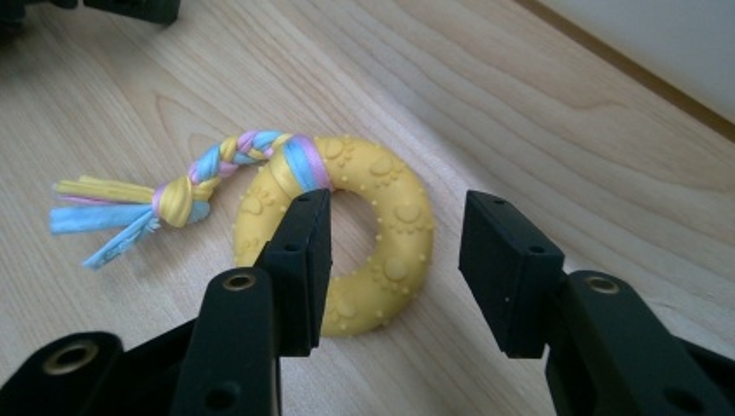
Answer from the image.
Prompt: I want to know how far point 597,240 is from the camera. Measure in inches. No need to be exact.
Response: 5 inches.

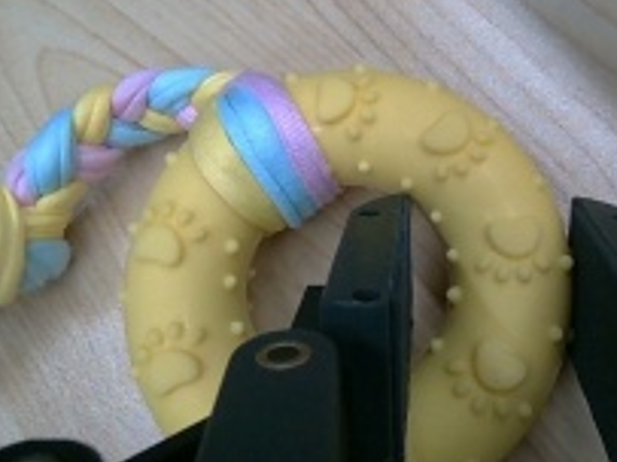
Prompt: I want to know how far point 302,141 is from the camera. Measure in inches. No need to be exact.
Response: 4 inches.

